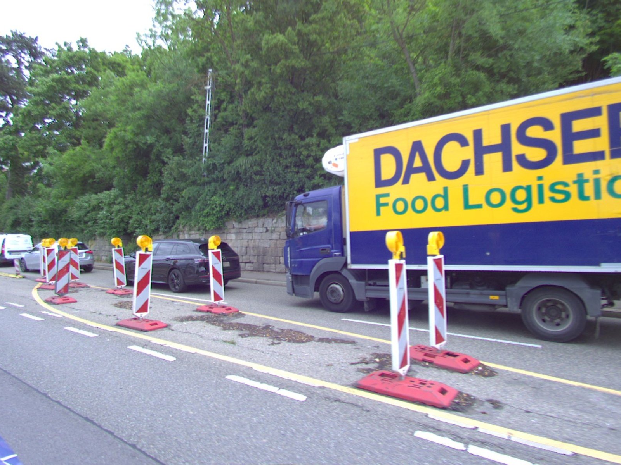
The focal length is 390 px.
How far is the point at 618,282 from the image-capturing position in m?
5.65

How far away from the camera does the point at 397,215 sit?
6845mm

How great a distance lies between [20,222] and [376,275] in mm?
30028

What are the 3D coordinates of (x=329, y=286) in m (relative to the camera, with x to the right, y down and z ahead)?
(0.37, 1.07, 7.83)

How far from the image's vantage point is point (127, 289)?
10965 mm

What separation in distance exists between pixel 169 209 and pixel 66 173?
8887mm

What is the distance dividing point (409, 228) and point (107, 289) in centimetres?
929

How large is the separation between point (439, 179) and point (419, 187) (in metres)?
0.35

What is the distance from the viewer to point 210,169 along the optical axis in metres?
16.2

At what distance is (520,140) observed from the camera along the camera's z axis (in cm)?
581

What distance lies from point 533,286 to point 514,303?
37 cm

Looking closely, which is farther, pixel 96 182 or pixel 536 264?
pixel 96 182

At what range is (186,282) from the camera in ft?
33.5

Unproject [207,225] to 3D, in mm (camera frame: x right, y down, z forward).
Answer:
(-4299, -287, 15831)

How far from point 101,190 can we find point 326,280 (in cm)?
1994

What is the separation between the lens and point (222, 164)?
15.7m

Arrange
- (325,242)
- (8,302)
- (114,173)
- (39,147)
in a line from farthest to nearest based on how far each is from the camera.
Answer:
(39,147), (114,173), (8,302), (325,242)

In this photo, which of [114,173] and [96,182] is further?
[96,182]

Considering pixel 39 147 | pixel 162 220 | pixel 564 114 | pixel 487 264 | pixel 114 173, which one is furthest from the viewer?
pixel 39 147

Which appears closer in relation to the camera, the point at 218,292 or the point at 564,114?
the point at 564,114

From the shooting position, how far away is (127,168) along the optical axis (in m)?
19.9

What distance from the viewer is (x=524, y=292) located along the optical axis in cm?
590

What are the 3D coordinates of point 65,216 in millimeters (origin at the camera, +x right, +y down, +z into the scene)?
(-15647, -996, 23673)
